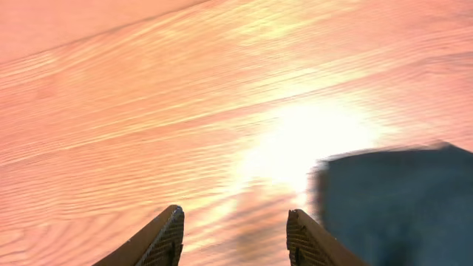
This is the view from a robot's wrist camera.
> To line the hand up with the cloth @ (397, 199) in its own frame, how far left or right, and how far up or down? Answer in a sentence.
The gripper should go 14.5 cm to the right and 7.6 cm down.
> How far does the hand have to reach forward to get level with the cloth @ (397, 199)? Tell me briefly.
About 9.6 cm along the axis.
